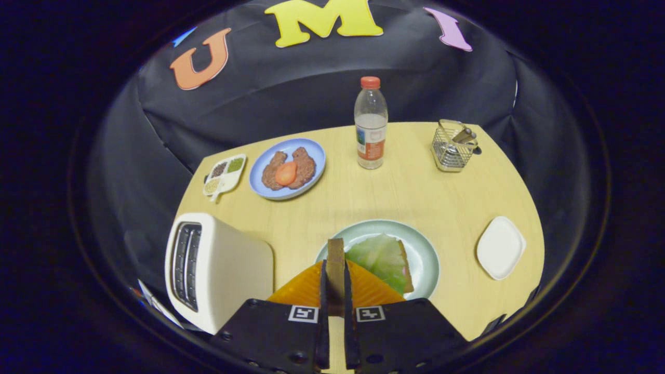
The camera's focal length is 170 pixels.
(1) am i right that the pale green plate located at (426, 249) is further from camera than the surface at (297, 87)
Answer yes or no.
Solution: no
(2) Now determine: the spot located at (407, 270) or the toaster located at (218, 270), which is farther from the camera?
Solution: the spot located at (407, 270)
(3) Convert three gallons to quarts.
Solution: Three gallons is 12 quarts.
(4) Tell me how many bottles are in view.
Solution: There is one bottle in view.
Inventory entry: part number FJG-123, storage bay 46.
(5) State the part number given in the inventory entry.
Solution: The part number is FJG-123.
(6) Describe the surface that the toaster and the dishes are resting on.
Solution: They are resting on a pale wooden table with rounded corners.
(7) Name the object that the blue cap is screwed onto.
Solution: There is no blue cap to be seen; the cap on the clear bottle is red.
